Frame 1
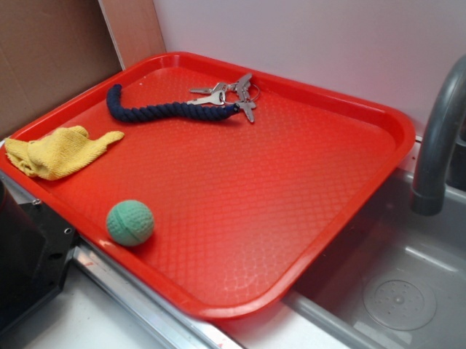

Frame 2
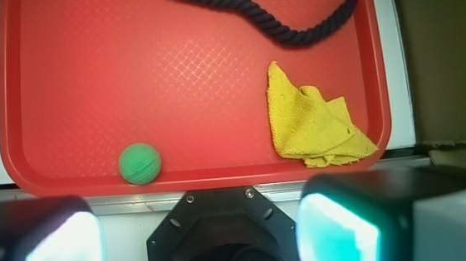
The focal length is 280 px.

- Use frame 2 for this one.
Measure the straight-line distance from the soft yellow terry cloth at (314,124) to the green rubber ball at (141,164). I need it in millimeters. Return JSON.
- {"result_mm": 172}
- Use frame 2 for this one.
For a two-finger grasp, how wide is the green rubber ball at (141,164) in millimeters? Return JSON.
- {"result_mm": 39}
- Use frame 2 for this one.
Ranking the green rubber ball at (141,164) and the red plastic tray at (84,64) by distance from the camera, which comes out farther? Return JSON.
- {"result": "red plastic tray"}
